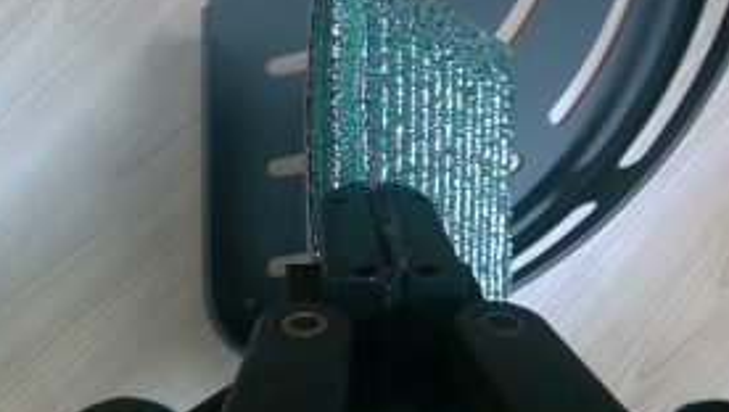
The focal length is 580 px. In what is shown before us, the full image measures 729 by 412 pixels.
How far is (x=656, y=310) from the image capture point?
271mm

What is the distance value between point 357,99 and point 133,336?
14.9 cm

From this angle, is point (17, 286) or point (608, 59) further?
point (608, 59)

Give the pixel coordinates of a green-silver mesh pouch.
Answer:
[418,122]

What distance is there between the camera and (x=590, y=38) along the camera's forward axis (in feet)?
0.85

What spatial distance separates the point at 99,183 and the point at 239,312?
0.246 ft

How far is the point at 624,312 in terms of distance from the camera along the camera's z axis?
26.7 centimetres

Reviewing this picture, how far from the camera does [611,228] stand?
265 mm

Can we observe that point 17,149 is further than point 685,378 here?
No

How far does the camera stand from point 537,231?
0.25 m

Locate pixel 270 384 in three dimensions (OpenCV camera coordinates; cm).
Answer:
(-1.0, 2.0, 6.2)

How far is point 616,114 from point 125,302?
0.732 ft

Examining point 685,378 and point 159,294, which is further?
point 685,378

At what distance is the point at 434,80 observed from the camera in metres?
0.15

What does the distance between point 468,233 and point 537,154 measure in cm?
10.4

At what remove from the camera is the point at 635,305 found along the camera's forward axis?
268 mm

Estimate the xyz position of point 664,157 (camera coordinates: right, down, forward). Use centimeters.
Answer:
(11.2, -1.8, 22.5)

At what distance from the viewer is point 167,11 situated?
22.1 cm
